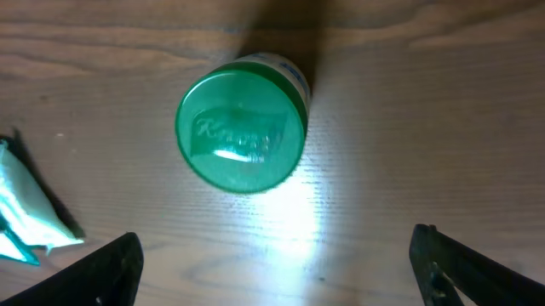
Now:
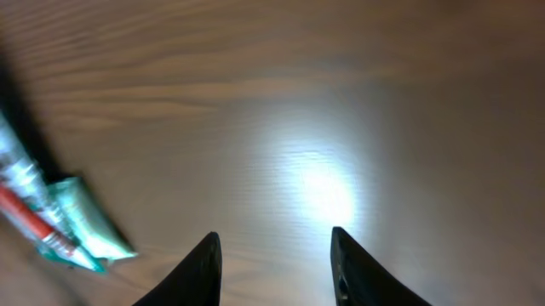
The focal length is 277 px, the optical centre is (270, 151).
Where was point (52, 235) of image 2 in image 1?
out of view
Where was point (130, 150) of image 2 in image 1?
[94, 109]
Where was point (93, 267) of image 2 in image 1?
[23, 257]
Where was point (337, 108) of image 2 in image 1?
[361, 74]
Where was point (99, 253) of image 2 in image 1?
[33, 239]
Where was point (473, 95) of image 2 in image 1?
[500, 71]
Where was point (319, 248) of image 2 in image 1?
[313, 231]
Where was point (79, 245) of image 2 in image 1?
[6, 228]
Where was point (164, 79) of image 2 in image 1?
[155, 20]
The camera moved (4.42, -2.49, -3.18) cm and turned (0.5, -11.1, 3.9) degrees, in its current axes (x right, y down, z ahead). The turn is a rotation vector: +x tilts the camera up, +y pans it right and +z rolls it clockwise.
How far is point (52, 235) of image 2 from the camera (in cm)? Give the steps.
Match in image 1: out of view, so can't triangulate
Depth by eye ≈ 35.2 cm
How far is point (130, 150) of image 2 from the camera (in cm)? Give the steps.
Match in image 1: (94, 109)
Lens distortion: small
With the camera's turn undone = (94, 109) rotated by (-0.5, 11.1, -3.9) degrees = (160, 125)
Parallax in x = 160 - 130 = 30 px
Pixels from centre = 160 - 270 = -110 px
Depth = (focal length × move right - pixels from centre × move ahead) / parallax = (277 × 4.42 - (-110) × (-3.18)) / 30 = (1224.34 - 349.8) / 30 = 874.54 / 30 = 29.2 cm
